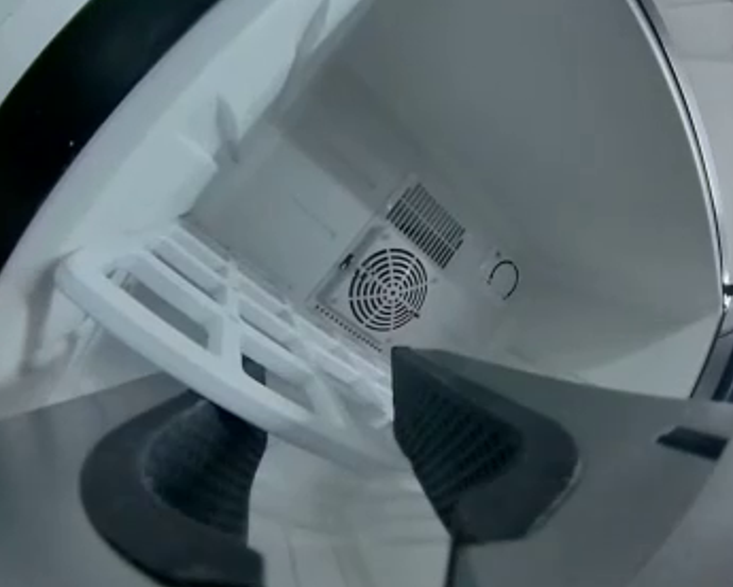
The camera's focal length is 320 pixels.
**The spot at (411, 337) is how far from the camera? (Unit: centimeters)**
33

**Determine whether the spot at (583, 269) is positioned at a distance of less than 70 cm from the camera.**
yes

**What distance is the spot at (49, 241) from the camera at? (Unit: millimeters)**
42

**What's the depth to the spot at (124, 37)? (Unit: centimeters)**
3

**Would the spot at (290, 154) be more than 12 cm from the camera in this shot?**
yes

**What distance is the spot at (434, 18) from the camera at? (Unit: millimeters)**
133

